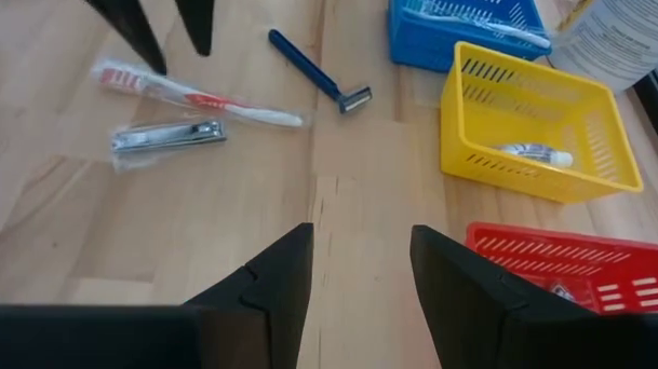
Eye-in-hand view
Q: If the robot was trying to centre the toothpaste tube at [119, 76], did its aim overshoot to the right?
A: yes
Q: Which half of the frame is the better place to drop a tool that must not touch the part of the red basket at [618, 276], right or left?
A: left
